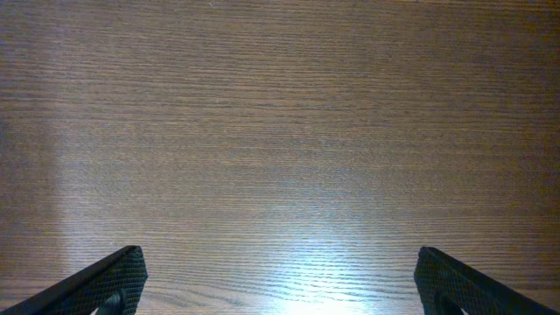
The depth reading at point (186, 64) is 233 mm.
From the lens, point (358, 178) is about 256 mm away.
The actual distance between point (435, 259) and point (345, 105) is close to 179 mm.
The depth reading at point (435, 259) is 84 mm.
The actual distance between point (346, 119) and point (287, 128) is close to 52 mm.
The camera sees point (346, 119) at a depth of 248 mm.
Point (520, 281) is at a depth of 282 mm.
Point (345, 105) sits 246 mm from the camera.
